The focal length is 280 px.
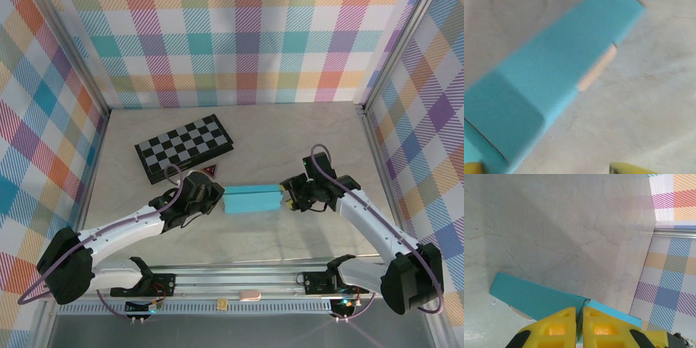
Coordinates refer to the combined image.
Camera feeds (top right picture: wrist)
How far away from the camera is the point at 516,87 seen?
0.343ft

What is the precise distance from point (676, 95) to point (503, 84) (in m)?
0.14

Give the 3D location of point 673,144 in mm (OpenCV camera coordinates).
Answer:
(73, 45, 237)

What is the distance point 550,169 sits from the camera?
359mm

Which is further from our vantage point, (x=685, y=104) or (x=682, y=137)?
(x=682, y=137)

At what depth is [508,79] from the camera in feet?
0.34

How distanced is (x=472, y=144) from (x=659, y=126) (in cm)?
17.3

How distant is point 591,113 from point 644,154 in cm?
5.9

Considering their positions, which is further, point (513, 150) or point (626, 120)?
point (626, 120)

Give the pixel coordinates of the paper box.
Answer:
(551,70)

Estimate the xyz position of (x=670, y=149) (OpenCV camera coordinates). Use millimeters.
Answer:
(72, 50, 242)

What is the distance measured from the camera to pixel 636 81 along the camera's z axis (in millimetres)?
214

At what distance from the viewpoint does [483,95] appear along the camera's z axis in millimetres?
97

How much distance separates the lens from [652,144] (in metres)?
0.25

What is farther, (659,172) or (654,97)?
(659,172)

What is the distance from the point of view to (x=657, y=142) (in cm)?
24.3

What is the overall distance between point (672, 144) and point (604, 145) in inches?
2.61

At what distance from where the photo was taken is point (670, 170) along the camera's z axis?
258mm
